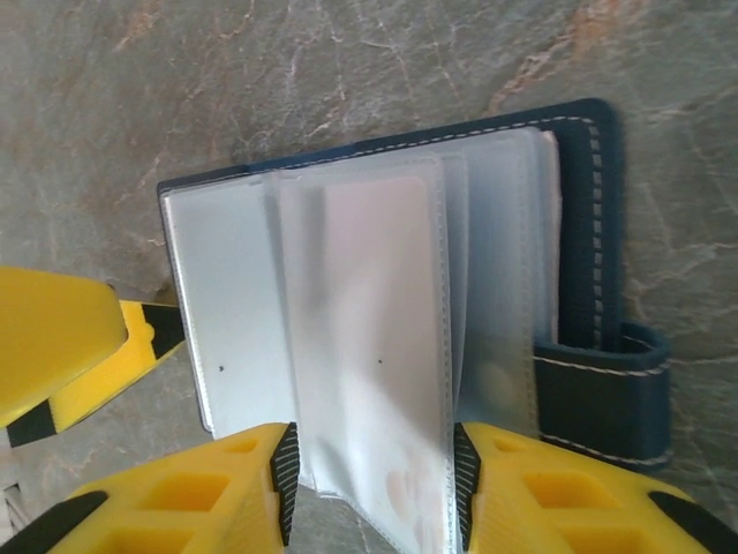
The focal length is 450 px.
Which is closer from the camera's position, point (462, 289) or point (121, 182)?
point (462, 289)

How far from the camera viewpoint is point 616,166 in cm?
8.1

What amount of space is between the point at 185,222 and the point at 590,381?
0.13 metres

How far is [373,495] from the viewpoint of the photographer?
0.378ft

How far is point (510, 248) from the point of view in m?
0.08

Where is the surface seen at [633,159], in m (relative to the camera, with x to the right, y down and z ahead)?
(0.047, -0.020, 0.080)

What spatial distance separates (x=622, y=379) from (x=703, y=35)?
57 mm

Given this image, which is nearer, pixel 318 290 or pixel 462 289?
pixel 462 289

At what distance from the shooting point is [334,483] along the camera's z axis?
5.13 inches

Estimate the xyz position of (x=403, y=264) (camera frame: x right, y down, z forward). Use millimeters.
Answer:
(6, -2, 93)

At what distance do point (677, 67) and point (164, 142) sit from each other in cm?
16.6

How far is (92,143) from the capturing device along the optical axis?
211mm

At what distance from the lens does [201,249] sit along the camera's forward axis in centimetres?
15.1

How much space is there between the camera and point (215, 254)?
0.15 meters

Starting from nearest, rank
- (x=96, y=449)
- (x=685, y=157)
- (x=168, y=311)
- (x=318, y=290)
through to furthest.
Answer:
1. (x=685, y=157)
2. (x=318, y=290)
3. (x=168, y=311)
4. (x=96, y=449)

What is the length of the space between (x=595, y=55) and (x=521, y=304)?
0.154ft

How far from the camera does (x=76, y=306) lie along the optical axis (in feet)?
0.30

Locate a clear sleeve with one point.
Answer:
(369, 347)
